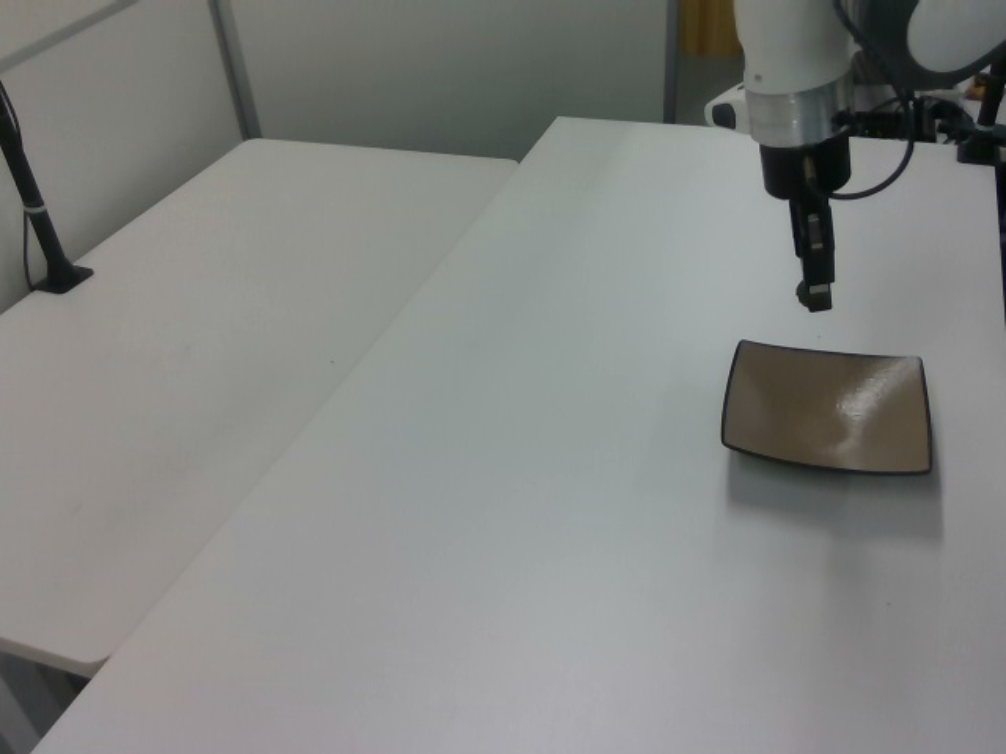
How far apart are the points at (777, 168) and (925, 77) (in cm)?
16.5
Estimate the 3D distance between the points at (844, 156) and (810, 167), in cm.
3.5
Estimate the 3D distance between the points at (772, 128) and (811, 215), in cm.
9.2
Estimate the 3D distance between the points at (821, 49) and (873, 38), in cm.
7.7
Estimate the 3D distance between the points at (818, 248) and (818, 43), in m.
0.174
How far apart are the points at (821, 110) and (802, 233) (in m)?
0.117
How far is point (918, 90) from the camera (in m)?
0.713
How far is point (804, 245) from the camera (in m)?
0.844
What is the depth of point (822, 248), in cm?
84.0
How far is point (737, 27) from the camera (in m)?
0.786
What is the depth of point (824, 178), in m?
0.831
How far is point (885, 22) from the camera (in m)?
0.679
